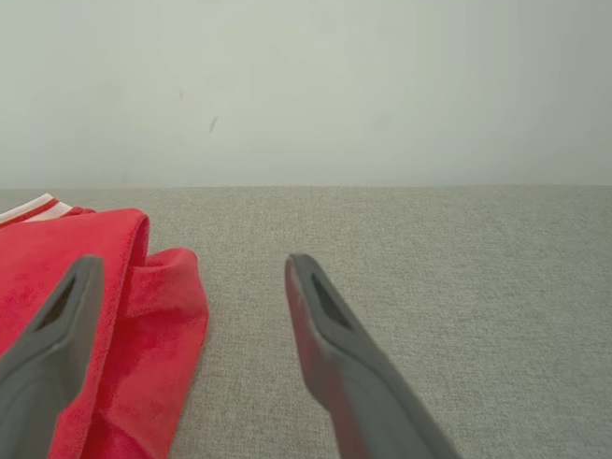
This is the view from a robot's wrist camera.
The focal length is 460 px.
[request] How far away from the viewer does the point at (251, 101) sit? Tell me briefly.
[reply] Close to 48.3 centimeters.
[request] What depth would a depth sensor at the camera report for the point at (567, 103)? Tell me briefly.
[reply] Estimated at 49.5 centimeters.
[request] Checking: how far is the point at (284, 228) from my camera right now? Tell me briefly.
[reply] Somewhere near 32.0 centimeters.
